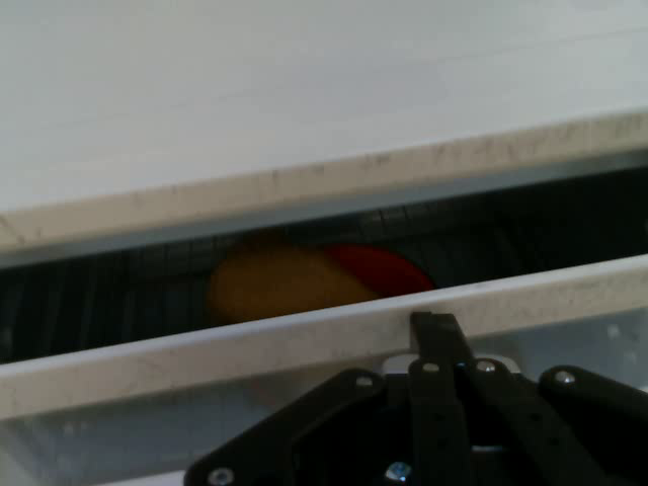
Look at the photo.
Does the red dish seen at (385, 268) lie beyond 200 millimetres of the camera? Yes
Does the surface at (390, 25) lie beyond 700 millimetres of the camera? No
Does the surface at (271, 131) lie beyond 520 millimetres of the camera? No
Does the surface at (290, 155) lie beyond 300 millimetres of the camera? No
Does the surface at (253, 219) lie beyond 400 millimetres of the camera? No
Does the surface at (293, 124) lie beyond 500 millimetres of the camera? No
